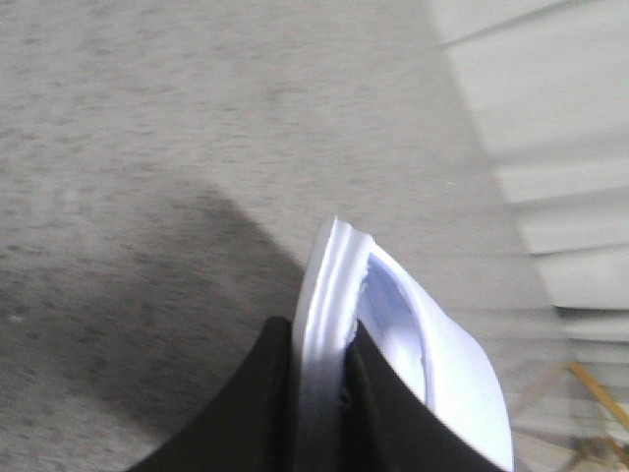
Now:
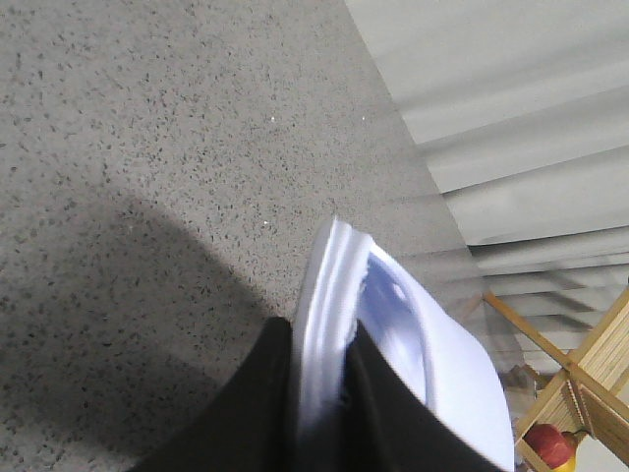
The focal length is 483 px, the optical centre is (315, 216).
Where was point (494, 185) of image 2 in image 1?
[595, 250]
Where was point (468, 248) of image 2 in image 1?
[555, 309]
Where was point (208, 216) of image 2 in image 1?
hidden
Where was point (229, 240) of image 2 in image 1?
hidden
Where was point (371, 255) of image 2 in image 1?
moved
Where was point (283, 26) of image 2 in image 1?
[371, 94]
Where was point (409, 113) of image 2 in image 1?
[503, 170]
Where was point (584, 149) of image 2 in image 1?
out of view
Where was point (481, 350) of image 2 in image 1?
moved
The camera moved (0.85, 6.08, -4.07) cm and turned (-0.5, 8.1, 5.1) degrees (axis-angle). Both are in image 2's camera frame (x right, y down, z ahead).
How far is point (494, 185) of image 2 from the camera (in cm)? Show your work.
Match in image 1: (595, 250)
Lens distortion: small
Corrected for the turn = (595, 250) rotated by (0.5, -8.1, -5.1) degrees = (512, 223)
Disparity in y = 223 − 185 = 38 px
Pixels from centre = 223 − 216 = 7 px
Depth = (focal length × move down − pixels from centre × move ahead) ÷ disparity = (483 × 6.08 − 7 × (-4.07)) ÷ 38 = (2936.64 − (-28.49)) ÷ 38 = 2965.13 ÷ 38 = 78.0 cm
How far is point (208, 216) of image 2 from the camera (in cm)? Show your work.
Match in image 1: hidden, so can't triangulate
Depth by eye ≈ 26.8 cm
